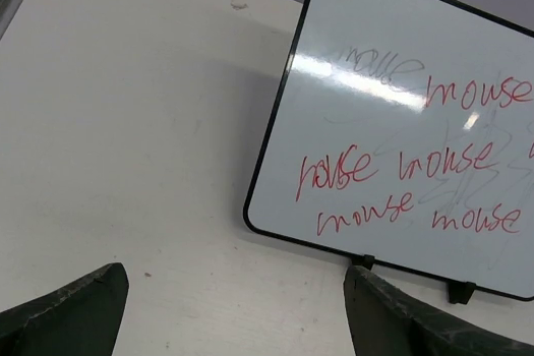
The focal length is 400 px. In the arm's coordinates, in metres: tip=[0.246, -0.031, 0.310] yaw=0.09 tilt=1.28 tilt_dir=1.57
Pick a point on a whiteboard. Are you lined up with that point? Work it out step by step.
Whiteboard: pixel (421, 149)
Where the gripper would land if it went straight down: (161, 345)
Offset right in the image ≈ 0.263 m
Offset up in the image ≈ 0.213 m
Image right, in the arm's axes = (cos(yaw), sin(yaw)) = (cos(0.09), sin(0.09)) = (0.996, 0.090)
Image up, in the arm's axes = (-sin(yaw), cos(yaw)) = (-0.090, 0.996)
Move = offset right · image right + offset up · image up = 0.263 · (0.996, 0.090) + 0.213 · (-0.090, 0.996) = (0.243, 0.236) m
Target = tip + move = (0.246, -0.031) + (0.243, 0.236) = (0.489, 0.205) m
Length of the move = √(0.243² + 0.236²) = 0.339 m
Lined up (within 0.02 m)? 0.339 ≥ 0.02, so no
